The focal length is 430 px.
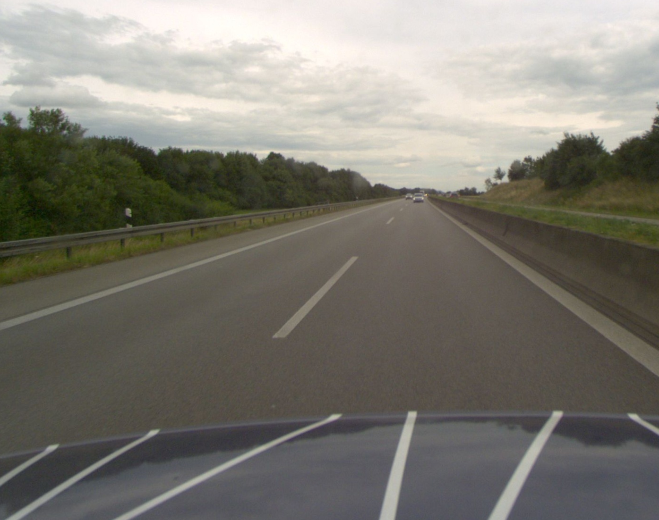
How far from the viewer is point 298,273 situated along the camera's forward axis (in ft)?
32.0

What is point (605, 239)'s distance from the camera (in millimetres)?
6546

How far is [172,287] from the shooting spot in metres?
9.11

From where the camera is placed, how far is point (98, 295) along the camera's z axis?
29.0ft

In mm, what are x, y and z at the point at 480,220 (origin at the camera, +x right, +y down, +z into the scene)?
(6322, -1580, 16797)

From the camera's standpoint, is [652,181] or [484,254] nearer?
[484,254]

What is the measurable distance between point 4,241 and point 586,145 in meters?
62.6

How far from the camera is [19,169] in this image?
1438 inches

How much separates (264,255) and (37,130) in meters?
33.7

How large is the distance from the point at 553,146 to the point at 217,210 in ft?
186

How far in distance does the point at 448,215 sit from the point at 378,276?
19578 mm

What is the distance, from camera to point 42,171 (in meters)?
37.9

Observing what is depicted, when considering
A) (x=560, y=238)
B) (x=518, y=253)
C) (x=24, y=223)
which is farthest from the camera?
(x=24, y=223)

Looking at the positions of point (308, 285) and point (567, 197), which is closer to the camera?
point (308, 285)

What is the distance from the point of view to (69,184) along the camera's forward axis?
3917 centimetres

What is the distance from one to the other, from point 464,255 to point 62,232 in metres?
36.1

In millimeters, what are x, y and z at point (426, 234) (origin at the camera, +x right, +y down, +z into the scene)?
(3878, -945, 16268)

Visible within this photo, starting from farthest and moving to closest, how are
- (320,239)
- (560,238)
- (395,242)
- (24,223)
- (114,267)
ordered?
(24,223), (320,239), (395,242), (114,267), (560,238)

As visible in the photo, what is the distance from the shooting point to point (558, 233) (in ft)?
24.4

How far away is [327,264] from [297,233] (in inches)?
350

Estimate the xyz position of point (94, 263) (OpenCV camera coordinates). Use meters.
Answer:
(-5.65, -0.02, 12.29)

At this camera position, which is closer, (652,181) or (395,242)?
(395,242)

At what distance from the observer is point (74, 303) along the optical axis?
831cm
